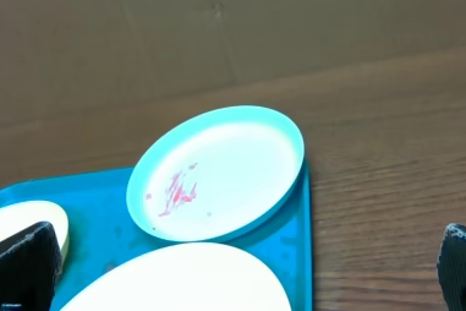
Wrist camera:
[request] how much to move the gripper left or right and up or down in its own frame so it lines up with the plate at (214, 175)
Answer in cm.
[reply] left 3.6, then down 17.3
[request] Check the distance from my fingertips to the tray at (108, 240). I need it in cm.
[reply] 33.2
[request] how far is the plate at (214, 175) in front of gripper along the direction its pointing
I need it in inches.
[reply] 10.7
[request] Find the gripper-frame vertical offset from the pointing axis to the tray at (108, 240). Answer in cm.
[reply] down 21.1
